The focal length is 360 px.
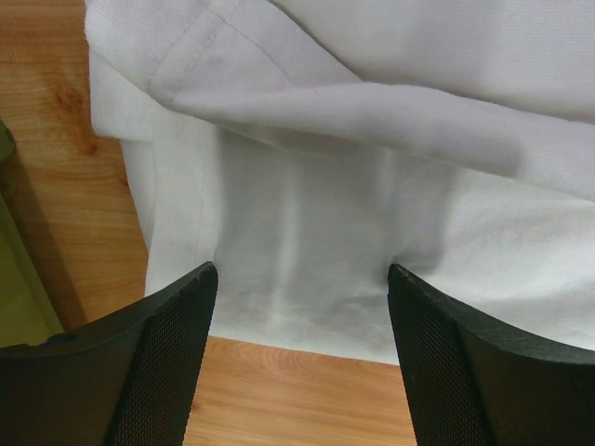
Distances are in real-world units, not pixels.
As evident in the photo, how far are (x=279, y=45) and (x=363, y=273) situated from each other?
9.0cm

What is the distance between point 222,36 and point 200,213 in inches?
2.53

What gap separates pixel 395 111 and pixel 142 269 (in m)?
0.132

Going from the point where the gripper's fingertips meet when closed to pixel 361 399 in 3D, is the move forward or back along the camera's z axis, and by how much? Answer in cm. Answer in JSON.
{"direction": "forward", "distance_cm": 4.3}

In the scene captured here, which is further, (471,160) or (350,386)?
(350,386)

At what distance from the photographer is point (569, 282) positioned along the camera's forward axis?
0.136 metres

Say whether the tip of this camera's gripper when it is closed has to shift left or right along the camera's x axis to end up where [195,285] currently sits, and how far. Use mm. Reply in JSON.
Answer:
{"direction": "left", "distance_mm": 35}

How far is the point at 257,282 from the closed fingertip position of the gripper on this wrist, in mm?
19

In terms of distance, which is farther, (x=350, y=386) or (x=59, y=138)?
(x=350, y=386)

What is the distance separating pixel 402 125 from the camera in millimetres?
114

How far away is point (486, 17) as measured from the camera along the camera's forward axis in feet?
0.342

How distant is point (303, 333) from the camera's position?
0.167m

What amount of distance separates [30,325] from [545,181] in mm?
198

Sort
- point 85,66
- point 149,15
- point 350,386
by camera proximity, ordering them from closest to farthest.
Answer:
1. point 149,15
2. point 85,66
3. point 350,386

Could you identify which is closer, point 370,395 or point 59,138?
point 59,138

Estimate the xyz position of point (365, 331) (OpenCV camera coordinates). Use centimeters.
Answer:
(2.8, 4.7, 16.1)

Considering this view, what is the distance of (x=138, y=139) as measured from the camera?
13.4 cm

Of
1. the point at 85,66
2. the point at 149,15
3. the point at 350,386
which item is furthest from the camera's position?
the point at 350,386

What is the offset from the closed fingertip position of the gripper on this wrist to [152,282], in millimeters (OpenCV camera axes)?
(-65, 4, 9)

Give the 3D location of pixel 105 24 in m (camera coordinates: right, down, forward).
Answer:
(-0.059, -0.060, 0.107)

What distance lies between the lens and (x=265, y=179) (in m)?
0.135

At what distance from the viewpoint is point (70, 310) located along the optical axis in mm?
190

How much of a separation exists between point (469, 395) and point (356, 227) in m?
0.074

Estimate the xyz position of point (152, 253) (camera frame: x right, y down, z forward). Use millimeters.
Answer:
(-64, 12, 152)

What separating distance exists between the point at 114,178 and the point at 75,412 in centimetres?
11.0

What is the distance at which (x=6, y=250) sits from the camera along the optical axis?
5.31 inches

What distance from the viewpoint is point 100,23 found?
0.106 meters
